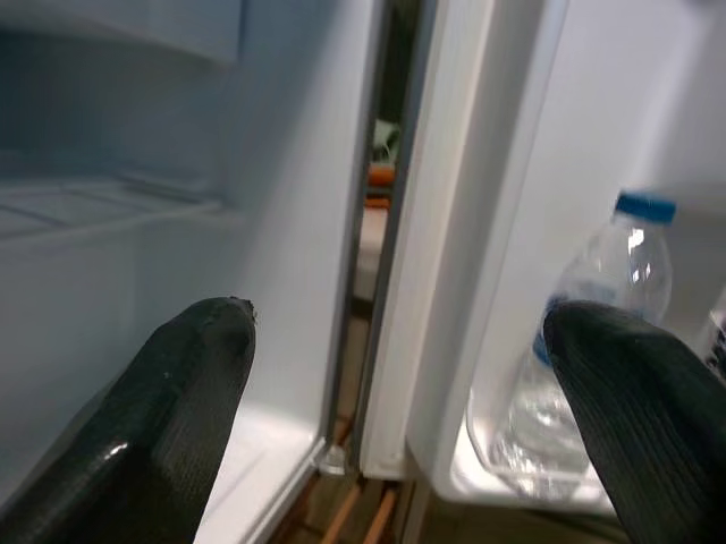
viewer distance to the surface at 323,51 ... 30.7 cm
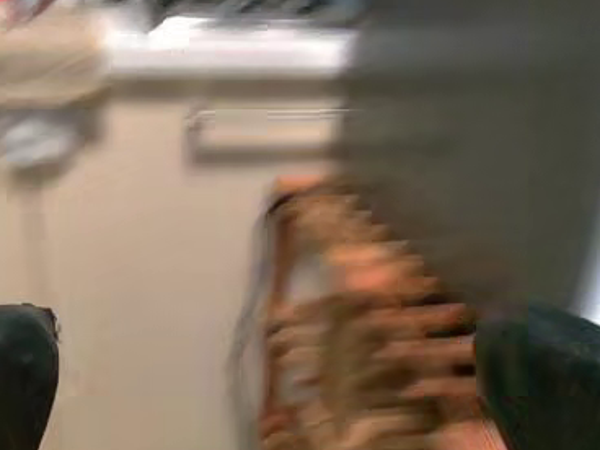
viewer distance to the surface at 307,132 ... 80.6 cm
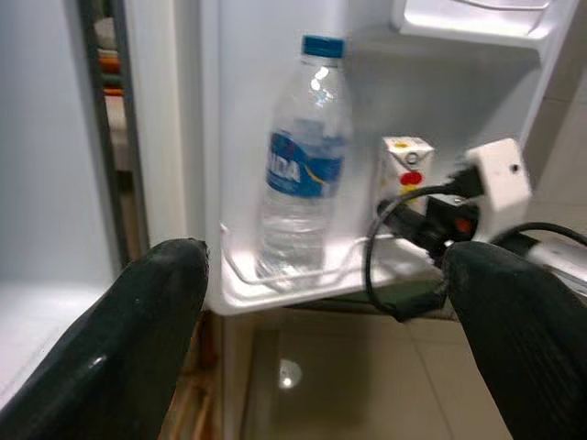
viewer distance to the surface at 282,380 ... 102.6 cm
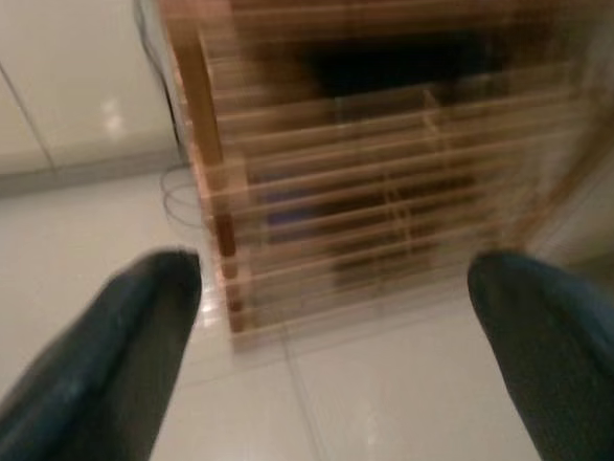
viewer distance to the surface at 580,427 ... 6.7 cm
